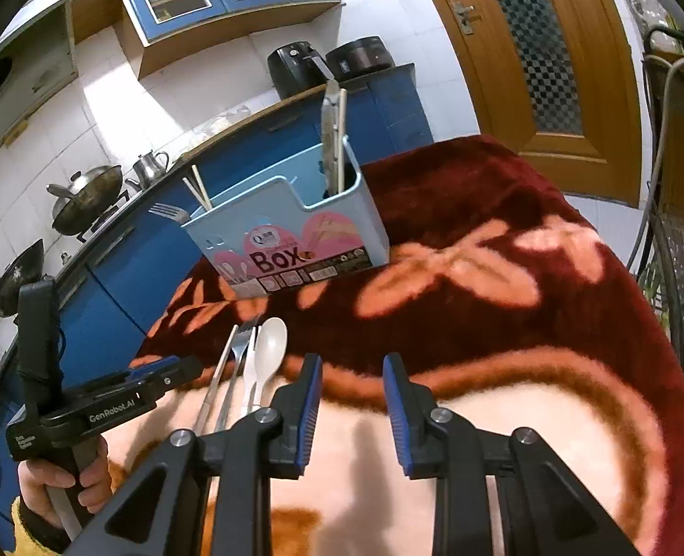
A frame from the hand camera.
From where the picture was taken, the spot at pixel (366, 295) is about 23.5 centimetres away.
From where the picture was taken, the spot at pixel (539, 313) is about 14.9 centimetres away.
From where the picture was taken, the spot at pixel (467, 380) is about 14.1 centimetres away.
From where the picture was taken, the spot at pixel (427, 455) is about 6.6 centimetres away.
